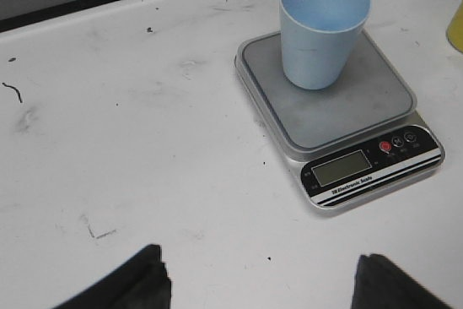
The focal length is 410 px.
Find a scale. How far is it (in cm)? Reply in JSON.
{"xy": [352, 138], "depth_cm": 38.7}
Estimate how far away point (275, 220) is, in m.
0.38
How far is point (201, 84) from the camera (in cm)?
44.5
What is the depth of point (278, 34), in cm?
43.2
